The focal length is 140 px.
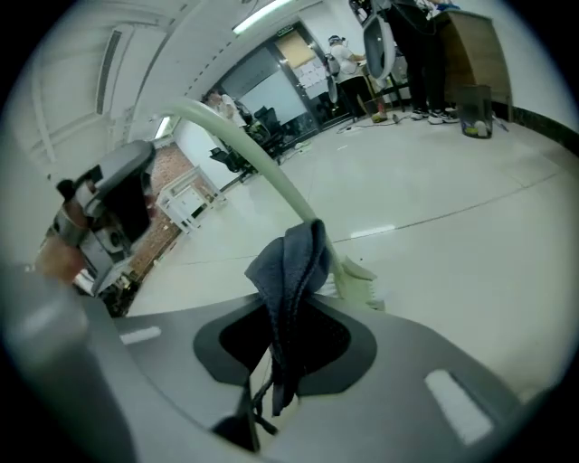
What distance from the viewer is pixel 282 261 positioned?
9.9cm

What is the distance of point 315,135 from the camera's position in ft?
9.410

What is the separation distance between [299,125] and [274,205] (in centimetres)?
313.3

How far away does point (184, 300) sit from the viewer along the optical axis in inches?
21.70

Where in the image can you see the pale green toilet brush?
(271, 177)

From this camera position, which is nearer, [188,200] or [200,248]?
[200,248]

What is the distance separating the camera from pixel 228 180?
13.413 ft

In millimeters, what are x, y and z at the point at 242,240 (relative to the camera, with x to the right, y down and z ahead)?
(-242, 72, 674)

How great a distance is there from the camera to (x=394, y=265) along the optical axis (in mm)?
234

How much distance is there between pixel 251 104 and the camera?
8.656 feet

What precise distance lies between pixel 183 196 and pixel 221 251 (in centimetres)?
353.2

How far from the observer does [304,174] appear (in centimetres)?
92.8

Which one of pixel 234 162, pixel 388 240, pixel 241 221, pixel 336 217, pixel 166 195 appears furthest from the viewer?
pixel 234 162

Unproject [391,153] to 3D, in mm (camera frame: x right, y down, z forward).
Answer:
(511, -373, 550)

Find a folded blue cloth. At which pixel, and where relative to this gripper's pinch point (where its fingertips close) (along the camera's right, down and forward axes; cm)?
(290,259), offset (0.7, -2.9, -0.7)

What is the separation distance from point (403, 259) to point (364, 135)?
1.250 m

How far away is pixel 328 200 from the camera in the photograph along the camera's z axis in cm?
53.5

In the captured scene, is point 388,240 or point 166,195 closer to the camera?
point 388,240

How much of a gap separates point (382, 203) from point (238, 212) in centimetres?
106.6
